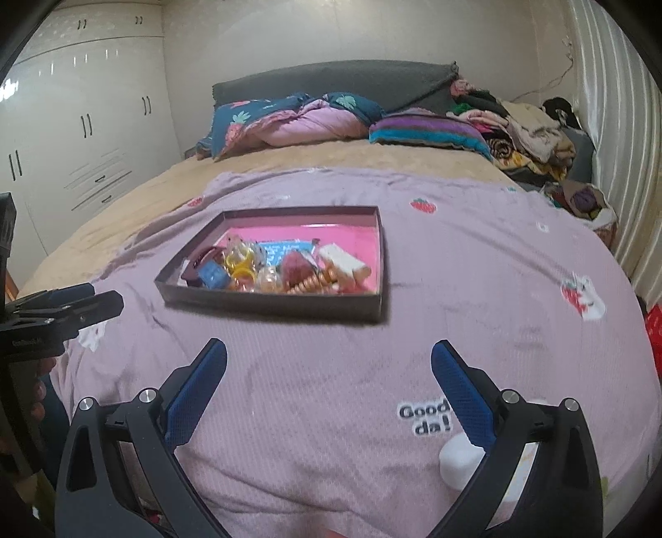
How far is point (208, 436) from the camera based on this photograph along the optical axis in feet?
0.565

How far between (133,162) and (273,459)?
9.129 feet

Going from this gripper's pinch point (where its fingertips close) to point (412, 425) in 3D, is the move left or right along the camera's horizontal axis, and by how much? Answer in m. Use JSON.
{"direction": "right", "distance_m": 0.068}

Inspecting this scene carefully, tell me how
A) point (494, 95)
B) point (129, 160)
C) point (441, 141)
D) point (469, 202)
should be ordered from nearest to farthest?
1. point (469, 202)
2. point (441, 141)
3. point (494, 95)
4. point (129, 160)

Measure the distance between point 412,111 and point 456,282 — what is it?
139.6cm

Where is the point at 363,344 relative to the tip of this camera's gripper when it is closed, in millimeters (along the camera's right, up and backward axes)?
(33, -36, -118)

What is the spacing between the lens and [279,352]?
0.248m

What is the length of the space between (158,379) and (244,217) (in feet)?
1.123

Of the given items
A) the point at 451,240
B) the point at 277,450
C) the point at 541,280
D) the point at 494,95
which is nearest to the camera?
the point at 277,450

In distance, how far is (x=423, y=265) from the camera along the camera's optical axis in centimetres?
33.7

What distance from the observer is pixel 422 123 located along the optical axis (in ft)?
3.382

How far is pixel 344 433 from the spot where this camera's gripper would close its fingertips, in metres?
0.106

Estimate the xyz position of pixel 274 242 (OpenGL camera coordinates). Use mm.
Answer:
(-91, 49, -416)

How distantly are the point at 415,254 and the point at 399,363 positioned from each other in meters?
0.185

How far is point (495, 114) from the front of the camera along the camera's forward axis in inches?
46.12

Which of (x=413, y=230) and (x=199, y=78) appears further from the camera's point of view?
(x=199, y=78)

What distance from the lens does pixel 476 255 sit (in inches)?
13.49

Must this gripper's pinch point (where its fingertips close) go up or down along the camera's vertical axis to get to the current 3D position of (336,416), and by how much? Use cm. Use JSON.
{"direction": "down", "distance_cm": 8.6}

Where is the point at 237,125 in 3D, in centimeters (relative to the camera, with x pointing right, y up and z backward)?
(-50.6, 81.0, -117.3)

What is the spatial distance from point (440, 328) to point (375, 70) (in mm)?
2151

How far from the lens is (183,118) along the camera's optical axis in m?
2.141

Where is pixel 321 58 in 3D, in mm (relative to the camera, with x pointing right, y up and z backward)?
(-66, 1904, -1667)

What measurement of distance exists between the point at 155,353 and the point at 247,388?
13.8cm

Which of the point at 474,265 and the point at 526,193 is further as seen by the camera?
the point at 526,193

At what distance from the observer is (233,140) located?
1213 millimetres

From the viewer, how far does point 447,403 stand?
18.3cm

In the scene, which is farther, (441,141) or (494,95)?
(494,95)
